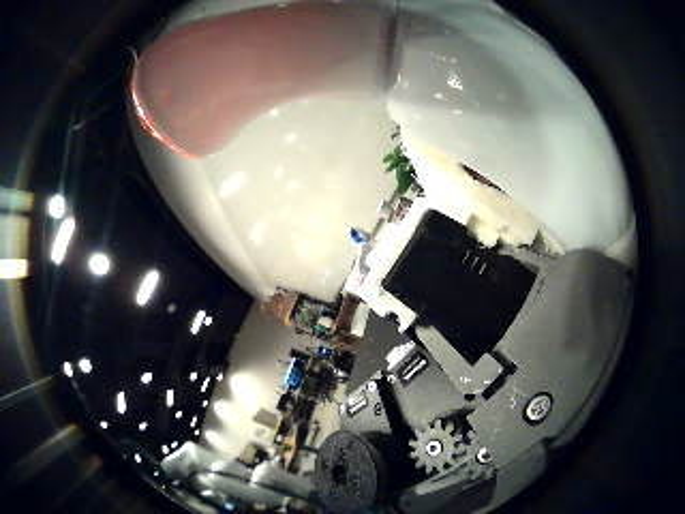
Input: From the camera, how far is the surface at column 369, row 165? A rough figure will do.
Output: ~25 inches
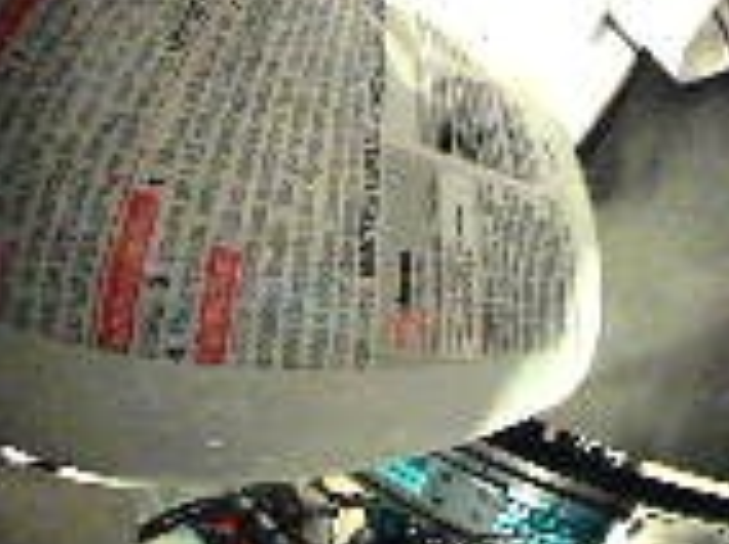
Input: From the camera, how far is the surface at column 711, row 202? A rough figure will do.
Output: ~6 inches
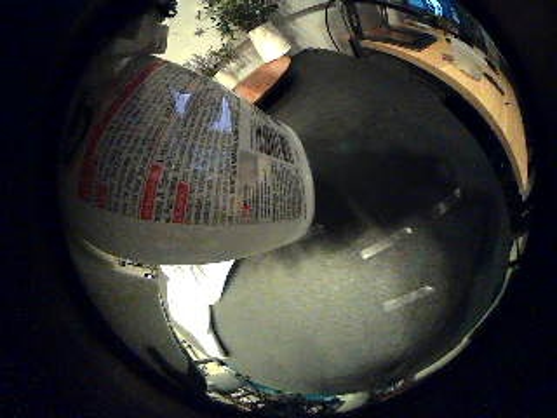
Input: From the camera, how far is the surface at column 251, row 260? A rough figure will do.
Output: ~6 inches
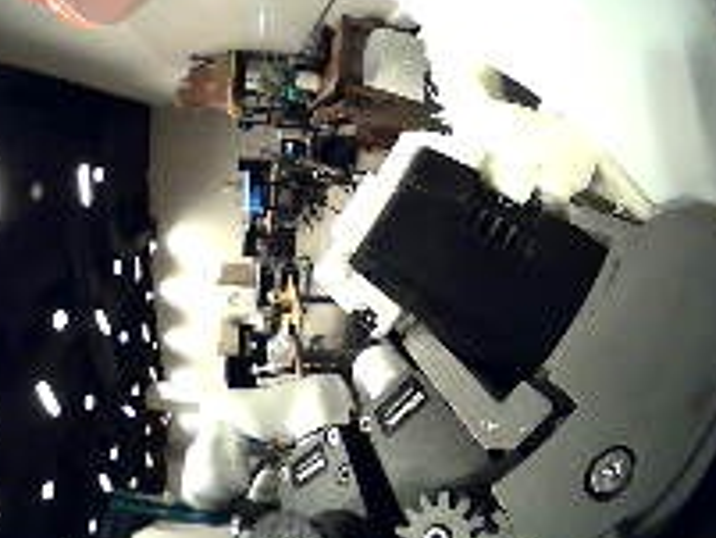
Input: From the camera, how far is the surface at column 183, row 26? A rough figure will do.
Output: ~41 inches
